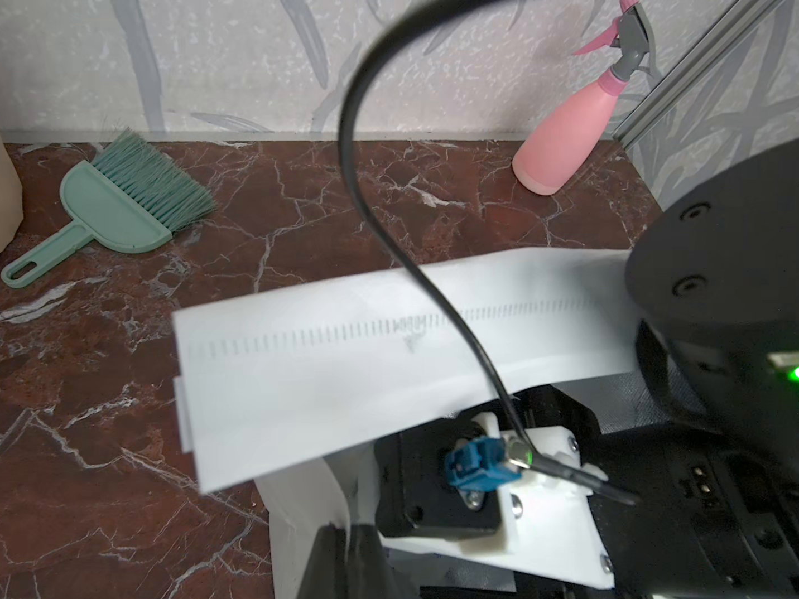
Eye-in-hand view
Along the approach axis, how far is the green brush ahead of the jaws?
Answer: Approx. 343 millimetres.
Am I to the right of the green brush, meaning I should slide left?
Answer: Yes
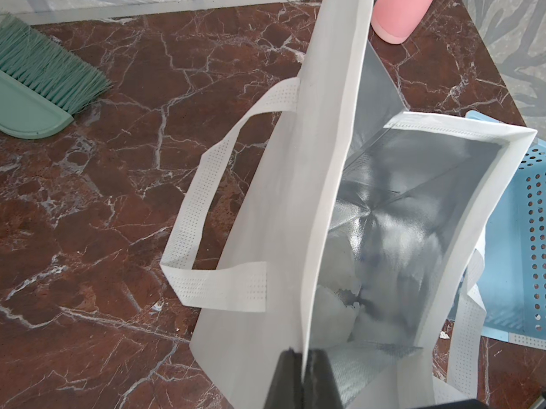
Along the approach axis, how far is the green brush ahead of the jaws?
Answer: Approx. 292 millimetres.
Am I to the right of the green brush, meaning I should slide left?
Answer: Yes
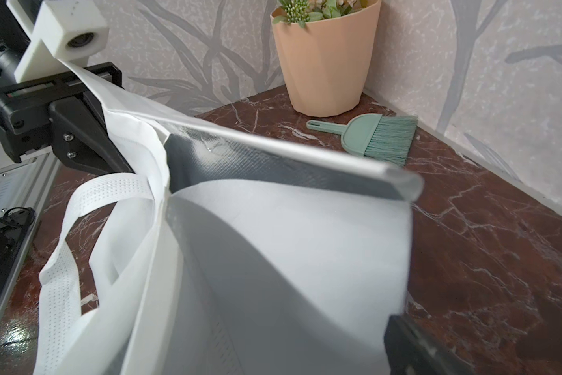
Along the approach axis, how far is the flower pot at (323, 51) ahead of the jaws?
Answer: Approx. 434 millimetres.
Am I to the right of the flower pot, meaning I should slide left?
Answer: No
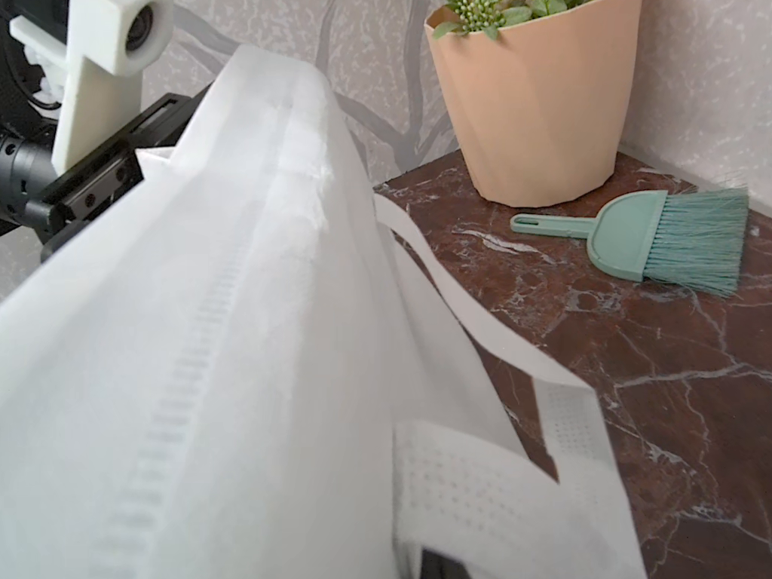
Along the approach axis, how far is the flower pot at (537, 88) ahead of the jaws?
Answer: Approx. 408 millimetres.
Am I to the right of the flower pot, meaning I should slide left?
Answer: No
